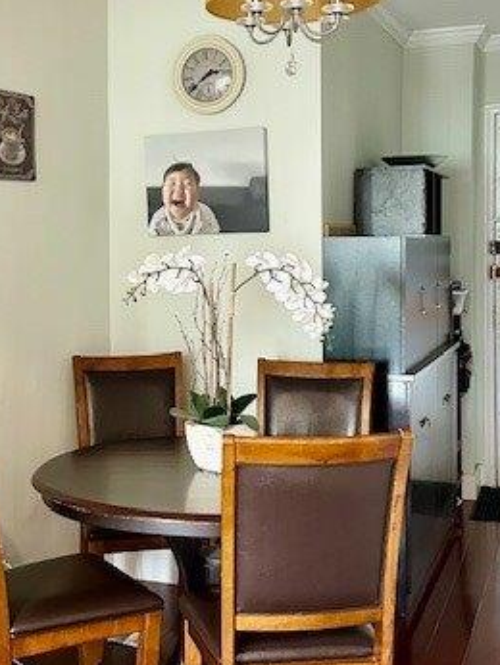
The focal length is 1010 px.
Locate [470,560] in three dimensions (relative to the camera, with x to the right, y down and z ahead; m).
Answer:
(0.94, 0.97, 4.45)

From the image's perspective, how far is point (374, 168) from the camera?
4258mm

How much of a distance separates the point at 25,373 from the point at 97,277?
62 cm

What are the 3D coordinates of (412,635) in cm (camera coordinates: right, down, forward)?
(57, 106, 363)

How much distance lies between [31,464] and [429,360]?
1.68 meters

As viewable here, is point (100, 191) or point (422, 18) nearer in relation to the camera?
point (100, 191)

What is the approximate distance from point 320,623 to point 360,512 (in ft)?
0.90

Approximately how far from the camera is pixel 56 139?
363 centimetres

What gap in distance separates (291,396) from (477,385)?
230 cm

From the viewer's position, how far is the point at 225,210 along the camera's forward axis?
3.88 meters

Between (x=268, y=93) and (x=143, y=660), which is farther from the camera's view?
(x=268, y=93)

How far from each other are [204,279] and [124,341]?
425mm

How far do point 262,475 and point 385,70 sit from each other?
3138 millimetres

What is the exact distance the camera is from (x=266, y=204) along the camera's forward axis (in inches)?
151

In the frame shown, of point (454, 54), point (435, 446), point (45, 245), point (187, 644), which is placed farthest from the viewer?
point (454, 54)

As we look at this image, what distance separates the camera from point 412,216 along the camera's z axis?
420 centimetres

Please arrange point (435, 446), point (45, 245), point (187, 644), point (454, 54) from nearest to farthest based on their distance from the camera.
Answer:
point (187, 644) < point (45, 245) < point (435, 446) < point (454, 54)

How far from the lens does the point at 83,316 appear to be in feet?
12.6

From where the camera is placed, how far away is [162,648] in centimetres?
343

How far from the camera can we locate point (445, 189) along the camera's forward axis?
5.32 metres

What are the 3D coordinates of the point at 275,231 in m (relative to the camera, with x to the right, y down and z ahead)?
(0.10, -0.39, 3.85)

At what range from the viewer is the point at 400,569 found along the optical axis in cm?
355

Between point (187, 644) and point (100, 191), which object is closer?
point (187, 644)
